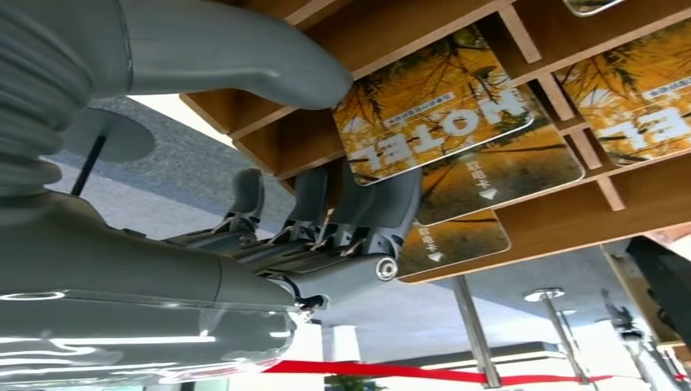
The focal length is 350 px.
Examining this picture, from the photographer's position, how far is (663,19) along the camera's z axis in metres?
0.09
